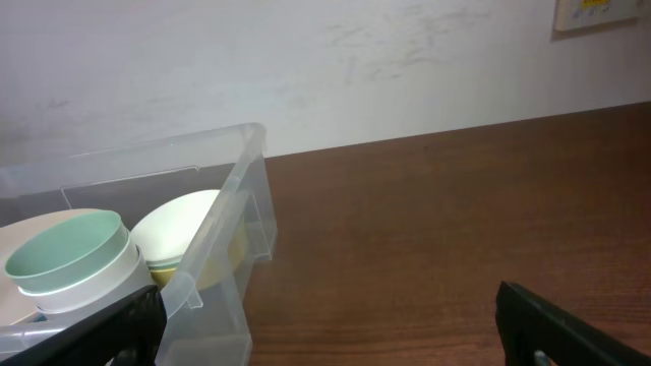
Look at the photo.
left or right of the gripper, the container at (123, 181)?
left
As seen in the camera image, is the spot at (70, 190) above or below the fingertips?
above
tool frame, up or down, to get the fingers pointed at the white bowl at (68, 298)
down
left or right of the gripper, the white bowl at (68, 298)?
left
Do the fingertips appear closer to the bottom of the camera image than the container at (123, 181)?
yes
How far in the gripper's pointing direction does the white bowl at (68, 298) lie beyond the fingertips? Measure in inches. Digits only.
4.6
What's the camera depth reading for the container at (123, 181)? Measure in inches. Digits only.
17.1
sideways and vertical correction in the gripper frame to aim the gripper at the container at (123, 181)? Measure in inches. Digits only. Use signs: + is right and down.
-10.5, 4.3
